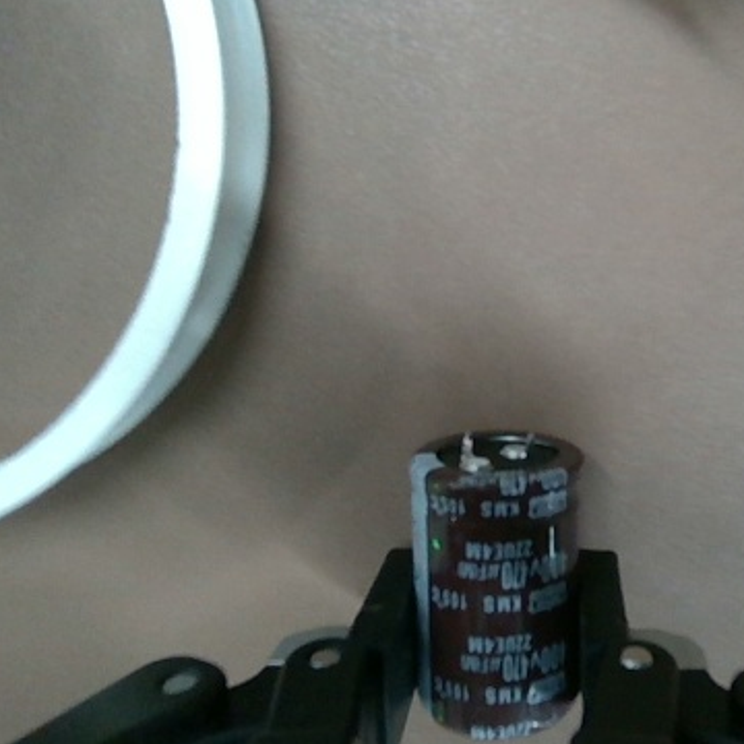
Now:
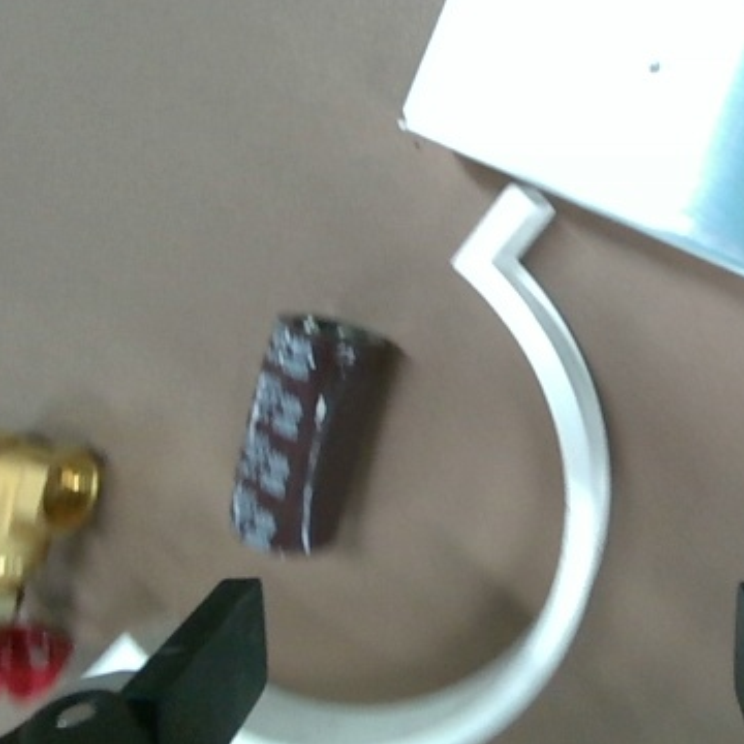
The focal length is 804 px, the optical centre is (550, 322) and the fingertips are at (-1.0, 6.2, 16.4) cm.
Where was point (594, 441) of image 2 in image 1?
[240, 94]
